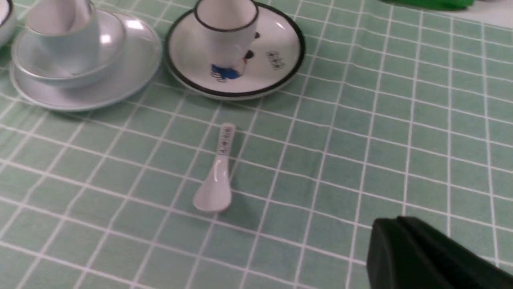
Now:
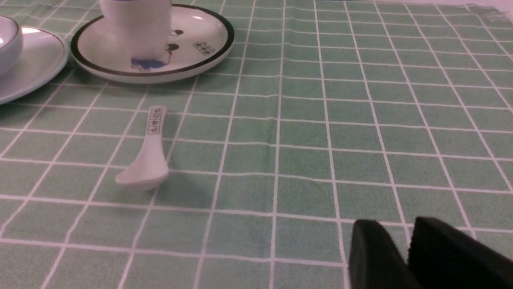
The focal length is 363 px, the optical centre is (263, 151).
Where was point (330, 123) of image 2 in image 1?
[367, 165]
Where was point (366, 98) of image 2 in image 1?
[406, 143]
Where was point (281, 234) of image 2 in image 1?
[306, 265]
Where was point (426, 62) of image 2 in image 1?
[474, 109]
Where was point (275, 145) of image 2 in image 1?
[317, 180]
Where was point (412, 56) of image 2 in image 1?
[466, 98]
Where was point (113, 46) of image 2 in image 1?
[196, 47]
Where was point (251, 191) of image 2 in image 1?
[289, 222]
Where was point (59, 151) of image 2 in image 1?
[150, 156]
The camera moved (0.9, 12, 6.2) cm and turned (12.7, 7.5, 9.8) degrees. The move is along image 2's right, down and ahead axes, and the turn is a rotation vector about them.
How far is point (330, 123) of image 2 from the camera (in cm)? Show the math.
Same point in image 1: (367, 165)
Lens distortion: small
Corrected for the turn = (367, 165) rotated by (-12.7, -7.5, -9.8) degrees = (327, 232)
Shift in y = 232 - 123 = 109 px
Pixels from centre = 232 - 151 = 81 px
Depth = (focal length · move down - pixels from centre · move ahead) / shift = (363 · 12 - 81 · 6.2) / 109 = (4356 - 502.2) / 109 = 3853.8 / 109 = 35.4 cm
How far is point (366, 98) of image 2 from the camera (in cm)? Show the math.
Same point in image 1: (406, 143)
Lens distortion: small
Corrected for the turn = (406, 143) rotated by (-12.7, -7.5, -9.8) degrees = (358, 203)
Shift in y = 203 - 98 = 105 px
Pixels from centre = 203 - 151 = 52 px
Depth = (focal length · move down - pixels from centre · move ahead) / shift = (363 · 12 - 52 · 6.2) / 105 = (4356 - 322.4) / 105 = 4033.6 / 105 = 38.4 cm
